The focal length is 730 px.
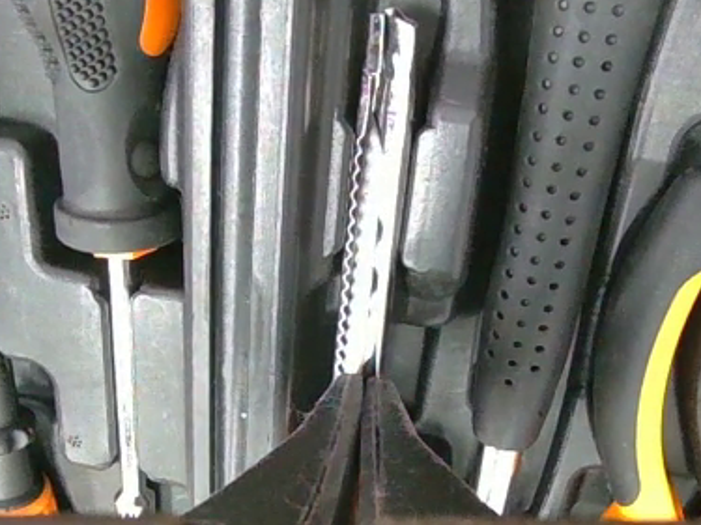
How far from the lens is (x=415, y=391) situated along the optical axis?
0.170 meters

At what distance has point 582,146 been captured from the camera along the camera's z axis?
12.6 centimetres

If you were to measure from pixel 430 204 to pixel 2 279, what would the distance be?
9.7 centimetres

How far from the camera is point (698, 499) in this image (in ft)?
0.530

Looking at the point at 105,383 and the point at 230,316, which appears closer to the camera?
the point at 230,316

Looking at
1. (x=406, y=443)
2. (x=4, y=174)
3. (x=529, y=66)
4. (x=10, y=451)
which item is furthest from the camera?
(x=10, y=451)

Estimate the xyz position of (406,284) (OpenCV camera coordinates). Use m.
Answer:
(0.011, 0.005, 0.145)

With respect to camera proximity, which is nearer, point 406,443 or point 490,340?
point 406,443

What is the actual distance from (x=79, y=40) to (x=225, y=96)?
0.089 ft

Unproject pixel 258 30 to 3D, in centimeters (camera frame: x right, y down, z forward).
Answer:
(-1.5, -3.9, 12.5)

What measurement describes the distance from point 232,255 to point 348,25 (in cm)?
4.8

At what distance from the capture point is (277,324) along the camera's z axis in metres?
0.144

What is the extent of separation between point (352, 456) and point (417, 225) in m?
0.049

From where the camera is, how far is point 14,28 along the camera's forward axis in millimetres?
150

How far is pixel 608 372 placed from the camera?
0.448 feet

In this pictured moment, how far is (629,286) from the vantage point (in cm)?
13.1

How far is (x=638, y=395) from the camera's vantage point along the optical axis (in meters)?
0.134

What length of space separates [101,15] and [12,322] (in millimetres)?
76

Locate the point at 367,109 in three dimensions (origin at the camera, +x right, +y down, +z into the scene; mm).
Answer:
(3, -27, 129)

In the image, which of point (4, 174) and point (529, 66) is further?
point (4, 174)

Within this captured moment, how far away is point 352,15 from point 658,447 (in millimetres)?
99

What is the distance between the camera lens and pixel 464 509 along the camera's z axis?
0.080m

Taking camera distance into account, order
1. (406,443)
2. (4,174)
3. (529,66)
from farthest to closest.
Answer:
(4,174) → (529,66) → (406,443)
